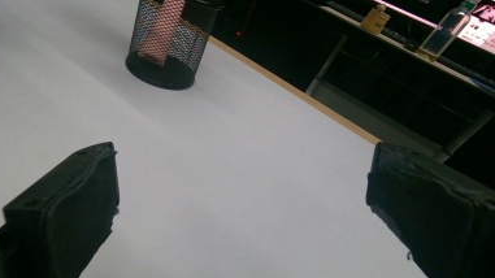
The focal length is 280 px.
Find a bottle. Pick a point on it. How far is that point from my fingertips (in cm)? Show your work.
Where the fingertips would meet: at (241, 151), depth ~ 11.2 cm
Bottle: at (455, 20), depth ~ 103.3 cm
Ahead = object depth - fingertip depth = 103.3 - 11.2 = 92.1 cm
Right of the fingertips ~ 86.1 cm
Down from the fingertips ~ -42.9 cm
Distance = sqrt(ahead**2 + right**2 + down**2) = sqrt(92.1**2 + 86.1**2 + (-42.9)**2) = 133.2 cm
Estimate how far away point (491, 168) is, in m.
1.44
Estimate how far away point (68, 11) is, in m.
0.38
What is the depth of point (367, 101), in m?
1.60
